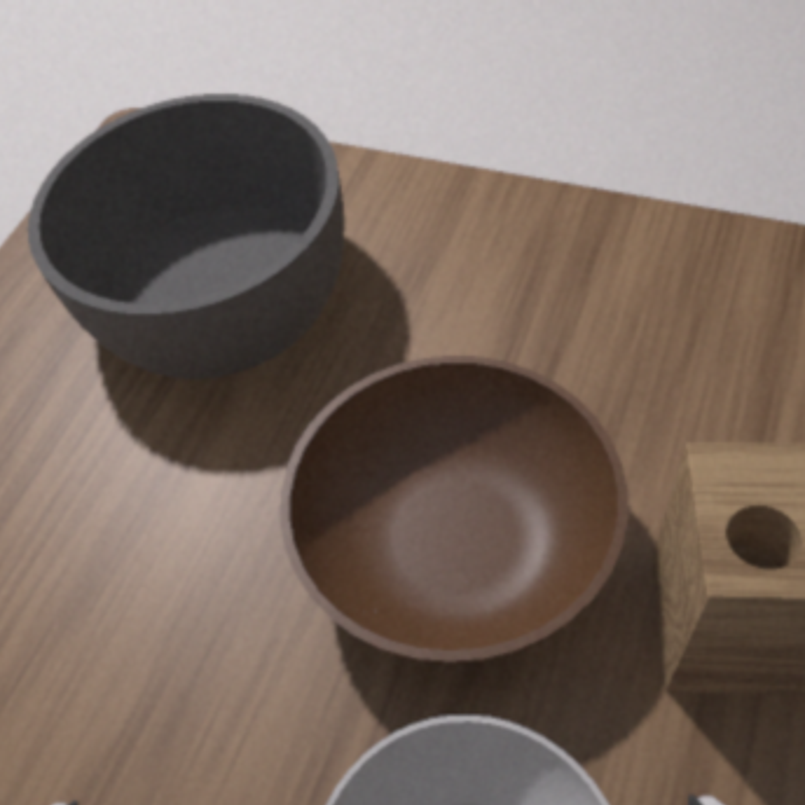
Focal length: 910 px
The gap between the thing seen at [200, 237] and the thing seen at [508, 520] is 2 inches.
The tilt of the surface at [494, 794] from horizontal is 49°.
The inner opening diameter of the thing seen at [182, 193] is 4 inches.
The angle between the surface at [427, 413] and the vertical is 39°.
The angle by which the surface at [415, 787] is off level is 52°.
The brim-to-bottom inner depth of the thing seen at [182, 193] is 2 inches.
